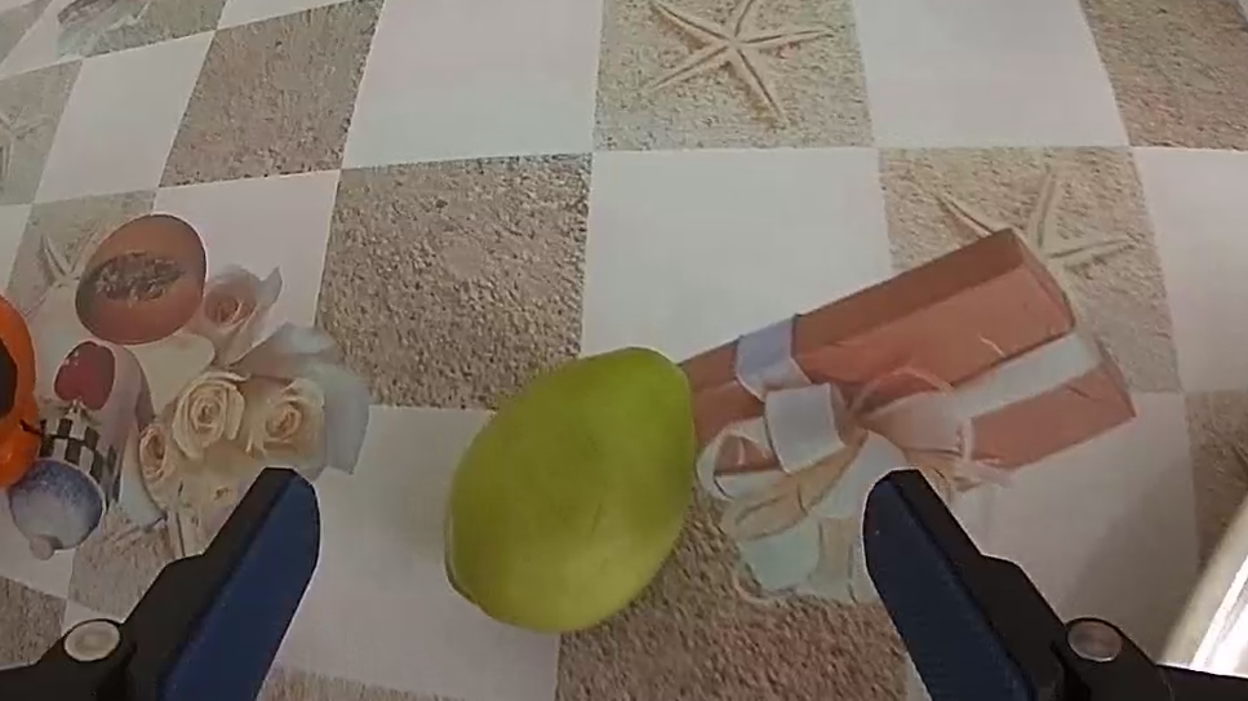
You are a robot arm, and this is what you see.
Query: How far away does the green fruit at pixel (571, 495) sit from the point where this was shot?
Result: The depth is 11.7 centimeters.
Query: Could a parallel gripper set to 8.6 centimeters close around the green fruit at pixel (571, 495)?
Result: Yes
